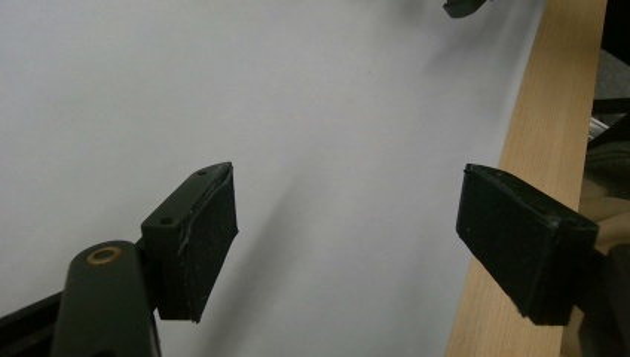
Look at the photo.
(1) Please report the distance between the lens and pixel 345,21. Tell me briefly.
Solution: Pixel 345,21 has a depth from the camera of 21.5 cm.
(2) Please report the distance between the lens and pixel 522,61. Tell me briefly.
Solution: Pixel 522,61 has a depth from the camera of 23.7 cm.
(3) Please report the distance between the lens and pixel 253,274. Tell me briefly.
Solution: Pixel 253,274 has a depth from the camera of 14.8 cm.
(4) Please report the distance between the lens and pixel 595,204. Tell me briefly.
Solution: Pixel 595,204 has a depth from the camera of 24.3 cm.
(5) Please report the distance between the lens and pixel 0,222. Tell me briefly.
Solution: Pixel 0,222 has a depth from the camera of 13.5 cm.
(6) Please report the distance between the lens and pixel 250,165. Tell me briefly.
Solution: Pixel 250,165 has a depth from the camera of 16.5 cm.
